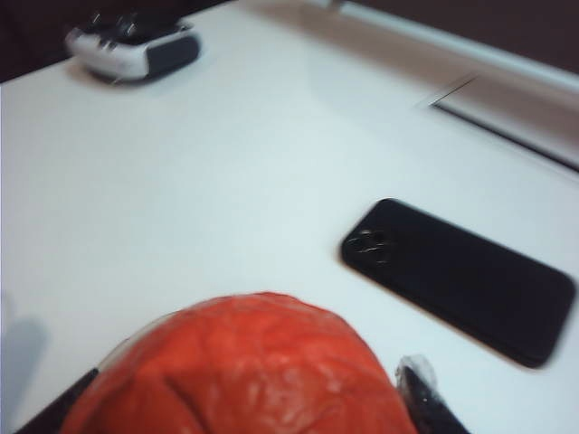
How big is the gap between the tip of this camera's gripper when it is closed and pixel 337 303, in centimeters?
22.5

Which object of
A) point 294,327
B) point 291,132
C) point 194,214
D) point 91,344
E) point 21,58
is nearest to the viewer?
point 294,327

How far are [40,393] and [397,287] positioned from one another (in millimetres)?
266

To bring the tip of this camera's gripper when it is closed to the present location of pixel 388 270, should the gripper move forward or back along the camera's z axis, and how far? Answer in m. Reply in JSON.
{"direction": "forward", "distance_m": 0.223}

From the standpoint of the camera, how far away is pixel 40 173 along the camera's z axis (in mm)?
470

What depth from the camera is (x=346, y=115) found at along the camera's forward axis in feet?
1.611

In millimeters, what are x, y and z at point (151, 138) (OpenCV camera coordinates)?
(-173, -93, 498)

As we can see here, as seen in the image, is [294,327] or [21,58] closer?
[294,327]

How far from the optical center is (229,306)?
8.8 cm

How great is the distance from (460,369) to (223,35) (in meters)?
0.620

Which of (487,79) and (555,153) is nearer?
(555,153)

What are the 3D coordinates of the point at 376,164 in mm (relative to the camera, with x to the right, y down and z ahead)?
(85, -53, 425)

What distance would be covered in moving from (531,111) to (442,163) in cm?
13.8

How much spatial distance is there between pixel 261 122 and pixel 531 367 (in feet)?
1.206

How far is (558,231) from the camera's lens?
1.122 feet

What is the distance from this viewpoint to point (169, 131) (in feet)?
1.656

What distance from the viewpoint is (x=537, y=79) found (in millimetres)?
504

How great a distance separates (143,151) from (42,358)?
0.825 feet

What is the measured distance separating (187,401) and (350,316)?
25.0 centimetres

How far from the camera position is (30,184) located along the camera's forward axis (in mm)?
457

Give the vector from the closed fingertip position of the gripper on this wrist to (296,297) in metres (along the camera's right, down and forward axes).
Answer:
(0.010, 0.027, 0.227)

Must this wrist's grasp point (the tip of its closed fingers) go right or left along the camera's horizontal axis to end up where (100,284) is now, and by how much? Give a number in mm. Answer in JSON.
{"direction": "left", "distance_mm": 155}

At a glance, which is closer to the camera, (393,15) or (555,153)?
(555,153)

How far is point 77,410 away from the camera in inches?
3.14

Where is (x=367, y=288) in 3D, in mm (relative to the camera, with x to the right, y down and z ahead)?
(57, 57, 321)

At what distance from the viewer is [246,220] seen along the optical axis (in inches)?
15.21

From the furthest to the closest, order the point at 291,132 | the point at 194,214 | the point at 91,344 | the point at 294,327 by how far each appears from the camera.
the point at 291,132 → the point at 194,214 → the point at 91,344 → the point at 294,327
